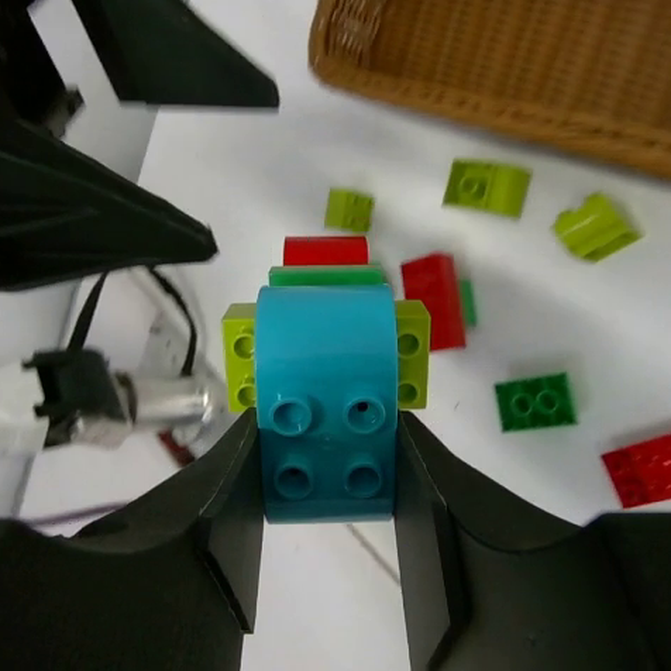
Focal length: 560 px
length the cyan lego at (324, 360) please
Measure in centimetres.
=> ~5.6 centimetres
From this photo, how wide is the cyan lego at (324, 360)? Measure in centimetres.
=> ~3.1 centimetres
How much distance separates the camera from the wicker tray at (660, 85)? Measure in centimetres.
=> ~29.7 centimetres
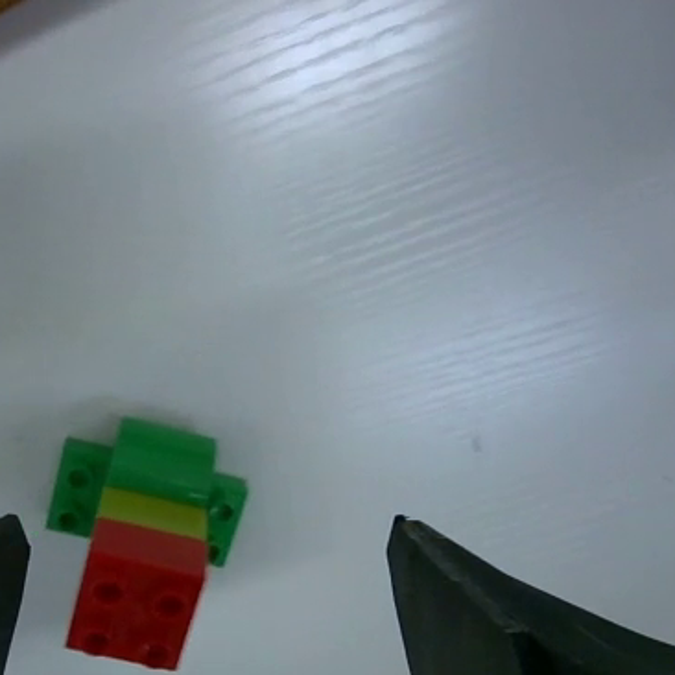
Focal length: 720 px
From this photo, how wide is the green brick at (163, 461)? Measure in centimetres.
=> ~3.1 centimetres
How much distance separates the camera from the green brick at (163, 461)? Measure in centimetres.
=> ~22.3 centimetres
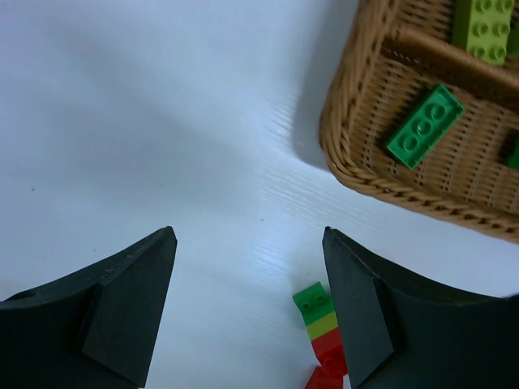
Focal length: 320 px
How much distance separates the camera from the yellow-green brick at (327, 323)? Measure in centimetres.
=> ~28.4 centimetres
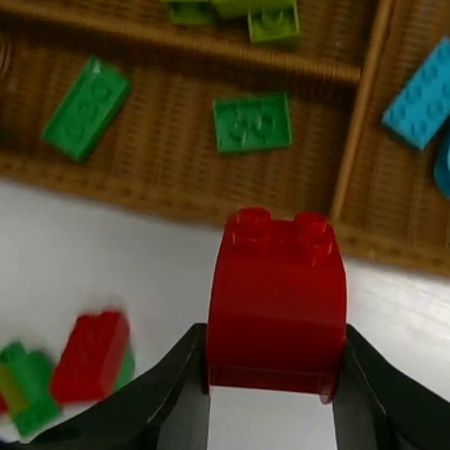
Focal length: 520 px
How much distance separates the camera from the cyan lego at (449, 71)? Measure in centimetres.
=> ~31.8 centimetres
